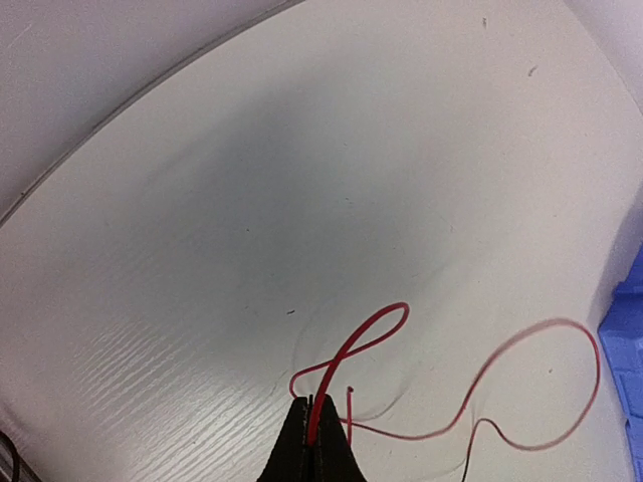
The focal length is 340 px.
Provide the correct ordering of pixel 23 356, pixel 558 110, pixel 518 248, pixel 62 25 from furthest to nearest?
pixel 558 110 > pixel 518 248 > pixel 23 356 > pixel 62 25

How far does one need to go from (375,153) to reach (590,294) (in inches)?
8.97

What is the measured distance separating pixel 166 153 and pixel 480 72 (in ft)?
0.797

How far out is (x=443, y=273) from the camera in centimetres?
20.4

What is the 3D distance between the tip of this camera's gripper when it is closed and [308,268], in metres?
0.104

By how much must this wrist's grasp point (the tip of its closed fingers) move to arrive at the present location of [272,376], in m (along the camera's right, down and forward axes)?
(-0.022, 0.026, 0.087)

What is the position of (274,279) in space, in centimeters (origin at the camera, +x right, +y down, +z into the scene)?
(-2.0, 2.4, 18.8)

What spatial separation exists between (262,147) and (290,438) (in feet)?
0.534

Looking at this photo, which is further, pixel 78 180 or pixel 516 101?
pixel 516 101

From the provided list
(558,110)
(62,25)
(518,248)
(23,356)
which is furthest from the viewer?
(558,110)

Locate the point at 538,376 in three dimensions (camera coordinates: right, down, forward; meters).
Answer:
(0.174, 0.108, 0.208)

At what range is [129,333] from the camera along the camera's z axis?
0.170 m

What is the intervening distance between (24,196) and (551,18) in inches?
20.69

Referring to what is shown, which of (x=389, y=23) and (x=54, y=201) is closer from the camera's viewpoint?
(x=54, y=201)

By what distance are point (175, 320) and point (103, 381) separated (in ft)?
0.201

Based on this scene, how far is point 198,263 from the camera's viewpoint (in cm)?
18.2

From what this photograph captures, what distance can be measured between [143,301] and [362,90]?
7.42 inches

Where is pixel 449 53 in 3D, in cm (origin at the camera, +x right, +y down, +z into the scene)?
(10.9, -14.4, 23.1)

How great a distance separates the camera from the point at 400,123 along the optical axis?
21.3 cm

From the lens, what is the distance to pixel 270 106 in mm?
200

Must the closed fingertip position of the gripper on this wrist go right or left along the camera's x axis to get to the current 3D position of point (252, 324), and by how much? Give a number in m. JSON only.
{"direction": "left", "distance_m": 0.032}

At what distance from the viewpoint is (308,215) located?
195 millimetres

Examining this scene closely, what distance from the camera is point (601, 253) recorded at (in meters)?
0.234

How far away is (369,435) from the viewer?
184mm

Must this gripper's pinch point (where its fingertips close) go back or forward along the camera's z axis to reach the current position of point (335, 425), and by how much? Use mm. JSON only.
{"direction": "back", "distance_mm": 19}

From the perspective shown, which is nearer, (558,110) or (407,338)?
(407,338)

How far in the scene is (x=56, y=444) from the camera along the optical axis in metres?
0.149
